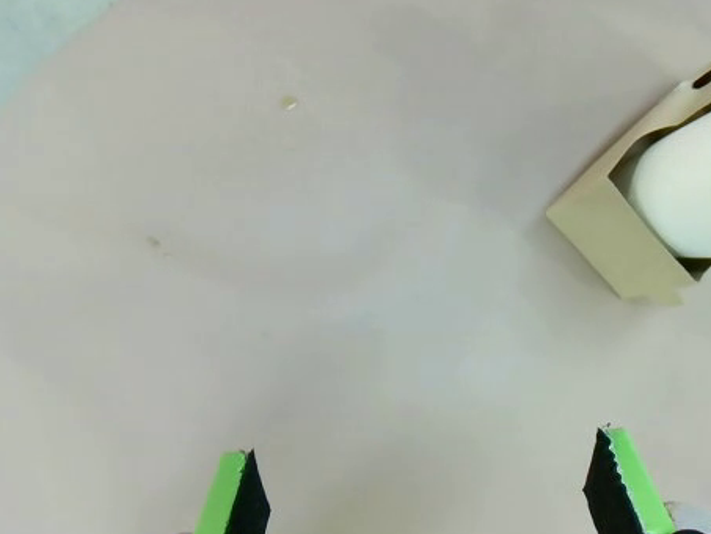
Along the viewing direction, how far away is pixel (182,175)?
36.6 cm
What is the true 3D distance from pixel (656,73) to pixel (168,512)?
48.6 cm
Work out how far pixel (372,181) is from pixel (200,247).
12.0 cm
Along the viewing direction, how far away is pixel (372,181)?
37.1 cm
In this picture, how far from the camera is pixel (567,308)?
36.4 cm
